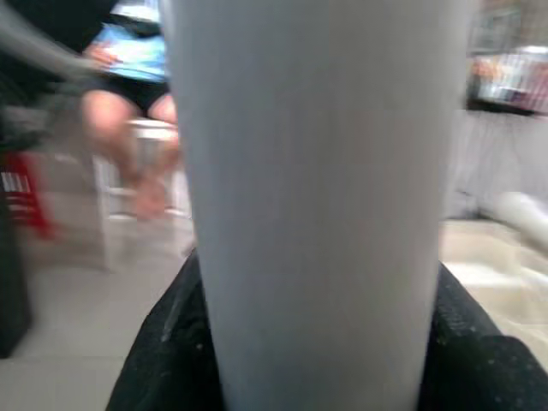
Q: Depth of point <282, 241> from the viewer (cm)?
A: 5.7 centimeters
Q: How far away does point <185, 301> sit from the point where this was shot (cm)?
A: 6.3 centimeters
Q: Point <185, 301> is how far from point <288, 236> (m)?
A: 0.023 meters
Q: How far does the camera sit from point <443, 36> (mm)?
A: 52 millimeters
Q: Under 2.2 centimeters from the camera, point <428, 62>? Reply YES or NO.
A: NO
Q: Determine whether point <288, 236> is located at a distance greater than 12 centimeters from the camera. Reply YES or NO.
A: NO
